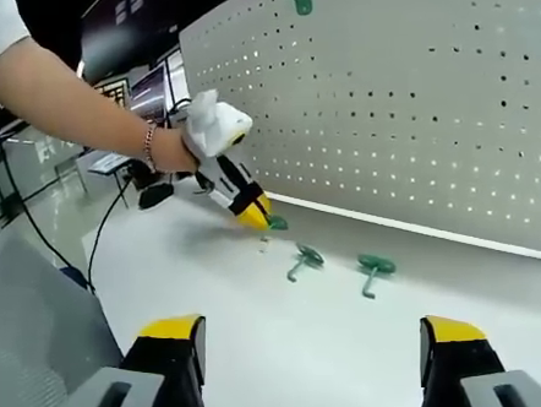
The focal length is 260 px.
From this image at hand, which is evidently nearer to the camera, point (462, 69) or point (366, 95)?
point (462, 69)

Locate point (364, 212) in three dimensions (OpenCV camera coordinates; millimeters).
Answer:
(134, 14, 357)

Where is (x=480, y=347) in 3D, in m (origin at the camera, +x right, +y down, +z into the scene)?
(0.074, 0.055, 0.060)

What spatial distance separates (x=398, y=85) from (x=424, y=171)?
10.5cm

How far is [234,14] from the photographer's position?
1.127 feet

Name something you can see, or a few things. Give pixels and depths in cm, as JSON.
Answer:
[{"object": "pegboard", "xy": [453, 93], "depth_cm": 19.9}]

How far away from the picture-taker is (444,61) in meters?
0.19

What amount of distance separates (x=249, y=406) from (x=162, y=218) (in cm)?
42.8

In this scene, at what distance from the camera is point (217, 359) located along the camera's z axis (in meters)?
0.21

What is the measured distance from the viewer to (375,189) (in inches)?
12.80

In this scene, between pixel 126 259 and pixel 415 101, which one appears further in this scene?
pixel 126 259

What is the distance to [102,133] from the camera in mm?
289

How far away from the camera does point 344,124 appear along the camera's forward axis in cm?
31.3

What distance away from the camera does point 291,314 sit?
0.798 feet

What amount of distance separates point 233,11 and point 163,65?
1.665ft

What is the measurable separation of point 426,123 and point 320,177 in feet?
0.59

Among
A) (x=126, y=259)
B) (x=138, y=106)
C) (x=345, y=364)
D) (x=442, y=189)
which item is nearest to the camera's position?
(x=345, y=364)

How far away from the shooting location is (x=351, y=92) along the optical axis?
28.8 cm
